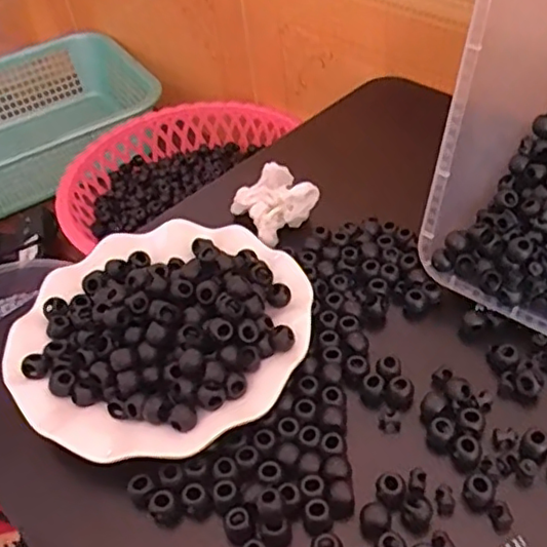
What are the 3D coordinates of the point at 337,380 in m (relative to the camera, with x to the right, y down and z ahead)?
(0.038, 0.064, 0.382)

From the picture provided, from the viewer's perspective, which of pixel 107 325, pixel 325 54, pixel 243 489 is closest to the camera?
pixel 243 489

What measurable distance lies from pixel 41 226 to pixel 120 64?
357 millimetres

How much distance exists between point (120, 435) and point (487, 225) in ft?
0.850

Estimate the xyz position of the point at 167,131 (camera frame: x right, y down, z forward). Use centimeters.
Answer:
(-14.2, -19.0, 86.8)

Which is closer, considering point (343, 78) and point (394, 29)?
point (394, 29)

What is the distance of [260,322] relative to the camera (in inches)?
15.50

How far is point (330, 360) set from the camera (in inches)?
15.25

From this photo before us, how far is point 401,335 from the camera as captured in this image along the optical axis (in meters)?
0.424

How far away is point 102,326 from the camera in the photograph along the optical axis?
15.63 inches

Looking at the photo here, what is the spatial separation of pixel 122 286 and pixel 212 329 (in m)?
0.077

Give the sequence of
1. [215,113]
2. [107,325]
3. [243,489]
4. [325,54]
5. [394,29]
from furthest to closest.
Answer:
[215,113] > [325,54] > [394,29] > [107,325] > [243,489]

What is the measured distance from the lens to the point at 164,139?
0.870 m

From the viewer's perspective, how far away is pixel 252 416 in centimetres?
35.5

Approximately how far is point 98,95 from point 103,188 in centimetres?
34.8

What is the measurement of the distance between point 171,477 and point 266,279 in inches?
5.28

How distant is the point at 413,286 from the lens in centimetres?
42.6

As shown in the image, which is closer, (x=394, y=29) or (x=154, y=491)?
(x=154, y=491)

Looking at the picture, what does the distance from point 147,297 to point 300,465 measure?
14.2 cm

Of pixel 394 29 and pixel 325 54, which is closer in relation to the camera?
pixel 394 29

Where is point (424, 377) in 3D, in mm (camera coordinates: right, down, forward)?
(93, 64, 393)

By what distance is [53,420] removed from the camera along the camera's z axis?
37.4cm

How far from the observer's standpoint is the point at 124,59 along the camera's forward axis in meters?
1.027
